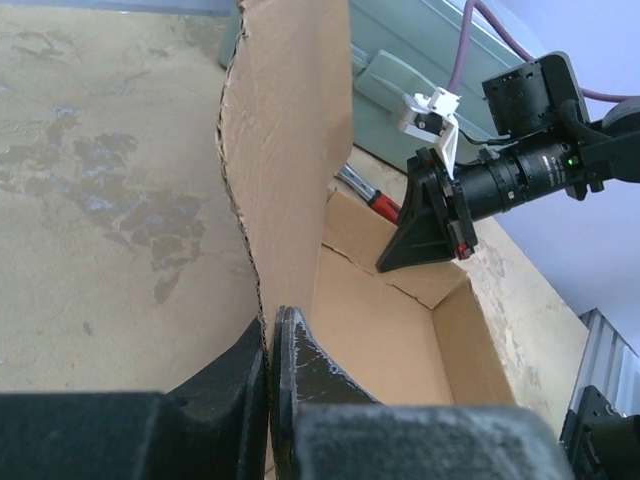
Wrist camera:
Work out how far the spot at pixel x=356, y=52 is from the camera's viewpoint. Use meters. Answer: 0.496 m
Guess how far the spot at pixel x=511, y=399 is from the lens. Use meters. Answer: 0.367 m
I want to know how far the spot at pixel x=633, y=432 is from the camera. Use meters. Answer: 0.464 m
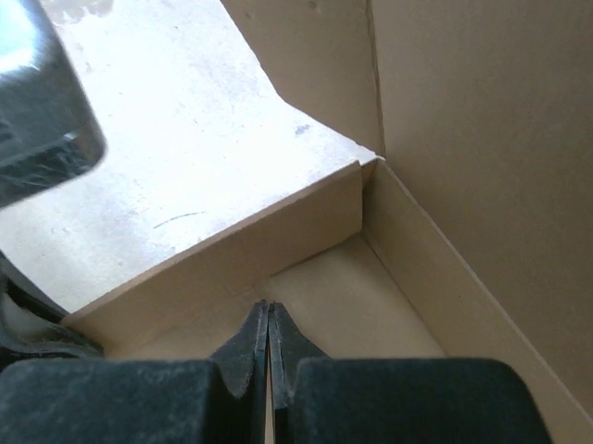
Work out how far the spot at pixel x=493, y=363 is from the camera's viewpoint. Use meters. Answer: 0.035 m
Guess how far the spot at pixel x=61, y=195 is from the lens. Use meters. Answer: 0.244 m
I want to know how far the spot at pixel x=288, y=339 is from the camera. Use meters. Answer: 0.100 m
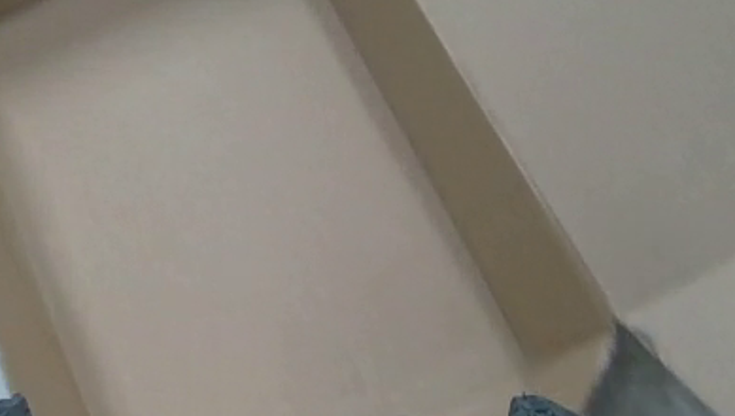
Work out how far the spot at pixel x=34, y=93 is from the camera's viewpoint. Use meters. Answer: 0.370 m
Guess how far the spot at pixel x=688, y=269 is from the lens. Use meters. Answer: 0.300 m
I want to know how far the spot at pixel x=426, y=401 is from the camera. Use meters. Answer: 0.350 m
